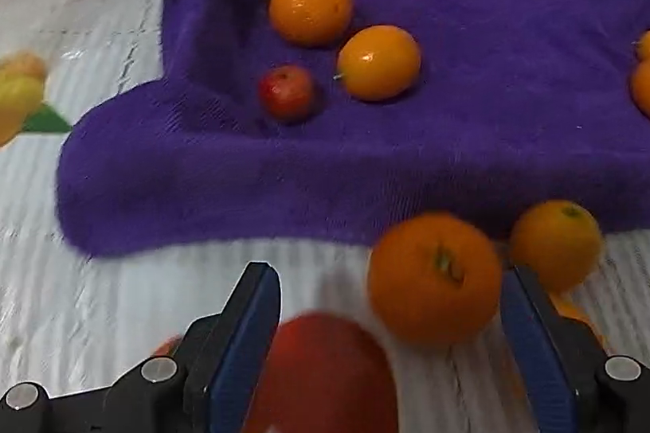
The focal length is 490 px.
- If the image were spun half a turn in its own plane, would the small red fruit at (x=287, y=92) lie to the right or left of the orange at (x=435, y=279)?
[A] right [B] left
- A
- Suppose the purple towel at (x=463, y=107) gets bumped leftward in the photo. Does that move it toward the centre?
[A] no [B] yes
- B
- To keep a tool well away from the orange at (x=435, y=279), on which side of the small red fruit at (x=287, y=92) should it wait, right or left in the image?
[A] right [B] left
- B
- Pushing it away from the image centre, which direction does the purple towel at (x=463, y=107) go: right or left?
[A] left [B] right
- B
